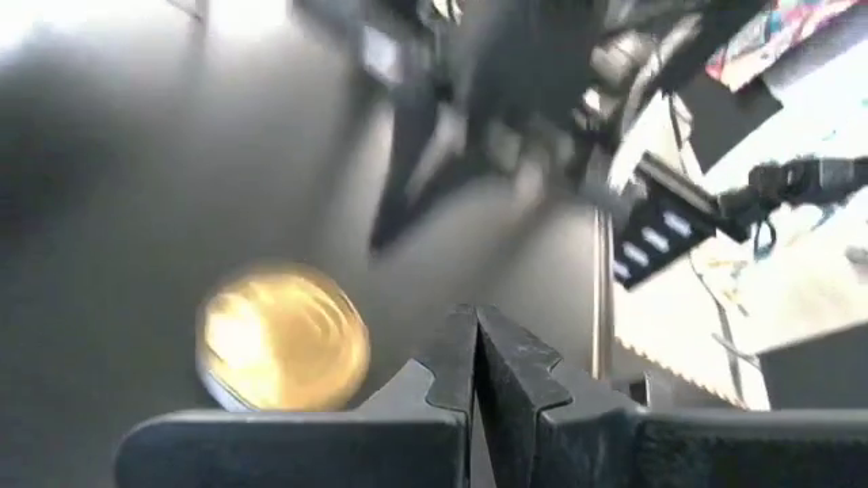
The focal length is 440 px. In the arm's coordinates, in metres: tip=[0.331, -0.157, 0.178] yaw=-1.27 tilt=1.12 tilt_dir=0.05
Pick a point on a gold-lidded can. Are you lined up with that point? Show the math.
Gold-lidded can: pixel (296, 380)
Where the gripper would land, going straight down: (297, 484)
Error right in the picture ≈ -0.015 m
Error up in the picture ≈ 0.051 m
Picture right, in the arm's axes = (cos(yaw), sin(yaw)) = (cos(-1.27), sin(-1.27)) = (0.296, -0.955)
Picture up, in the arm's axes = (-sin(yaw), cos(yaw)) = (0.955, 0.296)
Move = error right · picture right + error up · picture up = -0.015 · (0.296, -0.955) + 0.051 · (0.955, 0.296) = (0.044, 0.029) m
New position = tip + move = (0.331, -0.157) + (0.044, 0.029) = (0.375, -0.128) m
Length of the move = √(0.044² + 0.029²) = 0.053 m
Lined up (within 0.02 m)? 0.053 ≥ 0.02, so no
